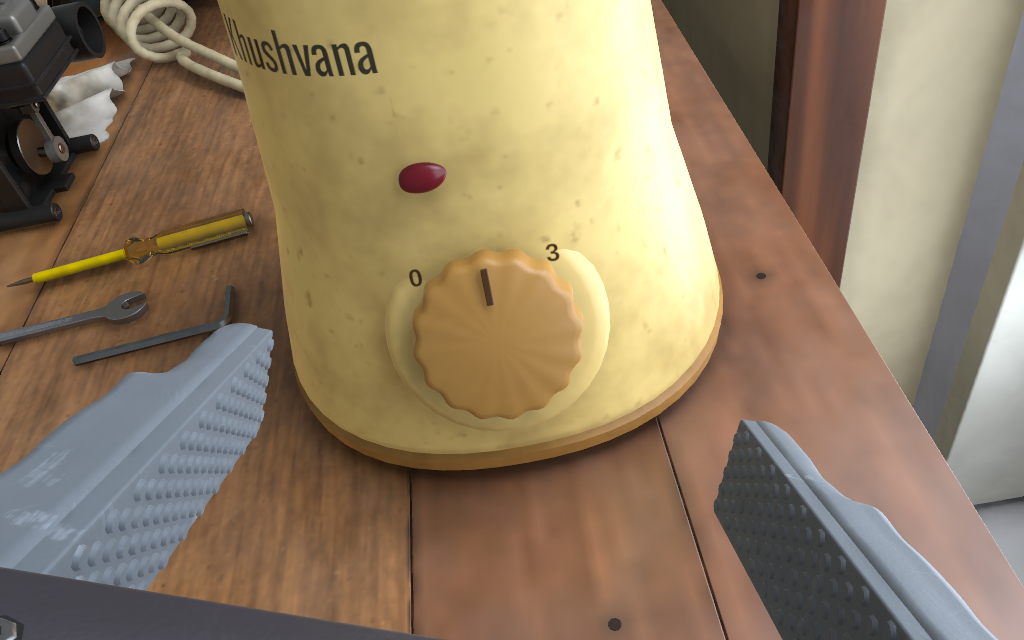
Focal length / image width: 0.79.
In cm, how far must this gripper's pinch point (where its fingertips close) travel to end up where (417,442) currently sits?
10.9

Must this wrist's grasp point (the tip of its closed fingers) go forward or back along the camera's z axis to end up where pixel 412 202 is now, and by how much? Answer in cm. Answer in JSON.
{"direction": "forward", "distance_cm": 5.3}

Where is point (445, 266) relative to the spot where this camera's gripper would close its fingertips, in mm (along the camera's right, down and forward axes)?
(-18, -40, 64)

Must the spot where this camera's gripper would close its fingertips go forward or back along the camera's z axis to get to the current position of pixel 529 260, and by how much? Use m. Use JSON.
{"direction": "forward", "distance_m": 0.062}

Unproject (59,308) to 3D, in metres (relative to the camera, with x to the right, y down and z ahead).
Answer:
(-0.230, -0.006, 0.413)

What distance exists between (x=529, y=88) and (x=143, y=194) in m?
0.346

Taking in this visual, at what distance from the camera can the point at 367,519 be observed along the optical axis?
290 mm

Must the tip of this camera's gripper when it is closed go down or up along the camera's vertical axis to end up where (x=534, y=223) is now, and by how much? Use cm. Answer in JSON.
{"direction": "up", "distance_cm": 5.3}

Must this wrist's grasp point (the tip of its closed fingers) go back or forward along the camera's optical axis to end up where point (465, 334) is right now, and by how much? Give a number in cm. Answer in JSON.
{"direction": "forward", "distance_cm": 5.8}

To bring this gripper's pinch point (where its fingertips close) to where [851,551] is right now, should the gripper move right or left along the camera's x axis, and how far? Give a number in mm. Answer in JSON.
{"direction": "right", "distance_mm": 57}

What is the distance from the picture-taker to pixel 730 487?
0.595 ft

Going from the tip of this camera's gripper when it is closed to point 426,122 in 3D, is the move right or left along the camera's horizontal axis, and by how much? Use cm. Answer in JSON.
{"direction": "left", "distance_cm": 2.1}

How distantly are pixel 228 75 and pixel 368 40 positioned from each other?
43.1cm

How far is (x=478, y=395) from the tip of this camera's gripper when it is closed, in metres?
0.065

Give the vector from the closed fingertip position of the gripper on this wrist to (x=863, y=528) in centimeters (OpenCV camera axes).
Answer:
(6.3, 1.2, -4.5)

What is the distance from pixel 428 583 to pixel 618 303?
0.112 meters

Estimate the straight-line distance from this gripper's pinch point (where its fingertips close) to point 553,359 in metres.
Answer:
0.064

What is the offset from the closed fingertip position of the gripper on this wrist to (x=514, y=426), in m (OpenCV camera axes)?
(0.003, 0.012, 0.083)

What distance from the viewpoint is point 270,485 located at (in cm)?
30.8

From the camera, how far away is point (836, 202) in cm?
74.4
